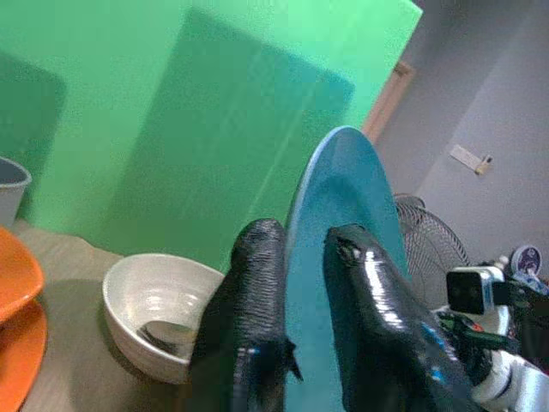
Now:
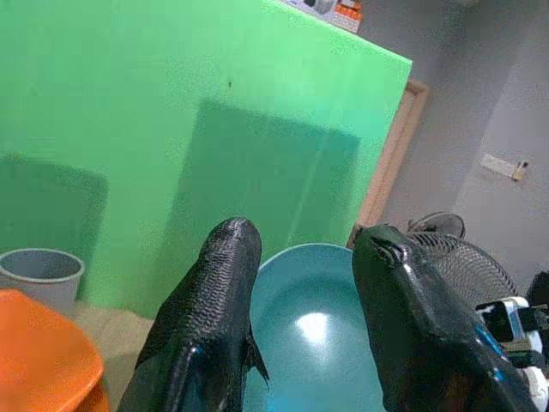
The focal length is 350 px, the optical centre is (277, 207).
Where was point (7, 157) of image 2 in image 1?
out of view
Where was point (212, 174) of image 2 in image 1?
[190, 98]
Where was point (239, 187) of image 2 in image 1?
[219, 117]
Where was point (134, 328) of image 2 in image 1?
[85, 257]
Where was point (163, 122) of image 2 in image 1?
[141, 26]
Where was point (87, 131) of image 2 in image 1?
[46, 19]
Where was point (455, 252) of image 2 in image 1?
[421, 223]
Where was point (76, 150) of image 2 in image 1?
[30, 40]
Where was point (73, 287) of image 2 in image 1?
[14, 200]
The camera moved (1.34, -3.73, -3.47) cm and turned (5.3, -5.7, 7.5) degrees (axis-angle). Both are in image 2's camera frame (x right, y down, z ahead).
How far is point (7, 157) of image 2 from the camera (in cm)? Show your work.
Same point in image 1: out of view, so can't triangulate
Depth ≈ 43.3 cm
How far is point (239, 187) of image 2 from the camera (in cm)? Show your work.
Same point in image 1: (219, 117)
Lens distortion: small
With the camera's turn undone = (219, 117) rotated by (-5.3, 5.7, -7.5) degrees = (246, 157)
Disparity in y = 157 - 187 = -30 px
Pixels from centre = 157 - 207 = -50 px
Depth = (focal length × move down - pixels from centre × move ahead) / disparity = (350 × (-3.73) - (-50) × (-3.47)) / (-30) = (-1305.5 - 173.5) / (-30) = -1479 / (-30) = 49.3 cm
